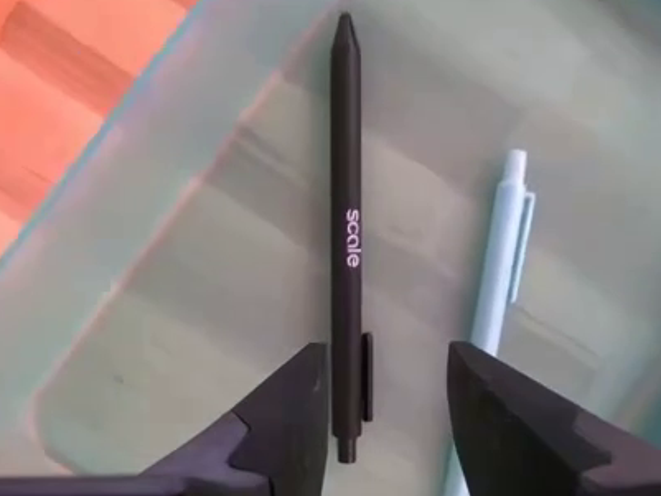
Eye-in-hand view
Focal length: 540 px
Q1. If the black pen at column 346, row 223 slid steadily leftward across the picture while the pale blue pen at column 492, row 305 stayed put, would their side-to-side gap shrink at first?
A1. no

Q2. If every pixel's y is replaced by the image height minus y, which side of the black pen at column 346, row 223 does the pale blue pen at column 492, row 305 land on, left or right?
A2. right

